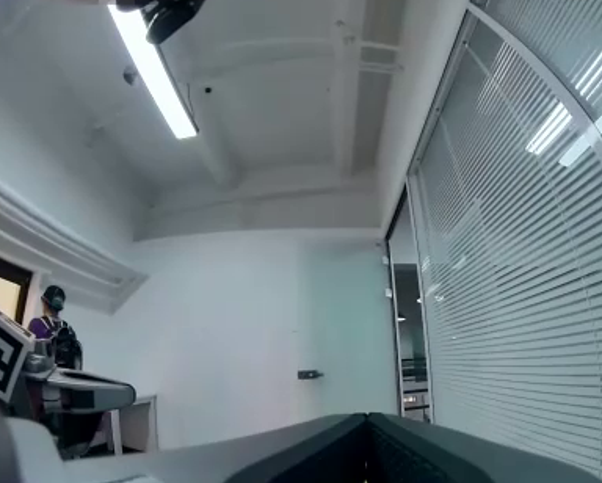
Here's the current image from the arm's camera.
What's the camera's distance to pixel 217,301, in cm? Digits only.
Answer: 240.9
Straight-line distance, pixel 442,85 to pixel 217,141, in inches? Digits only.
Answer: 92.4
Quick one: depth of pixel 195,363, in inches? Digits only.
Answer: 85.3
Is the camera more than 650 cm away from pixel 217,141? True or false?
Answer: false
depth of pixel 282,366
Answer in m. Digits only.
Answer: 1.990
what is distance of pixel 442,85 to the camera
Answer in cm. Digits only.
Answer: 96.4
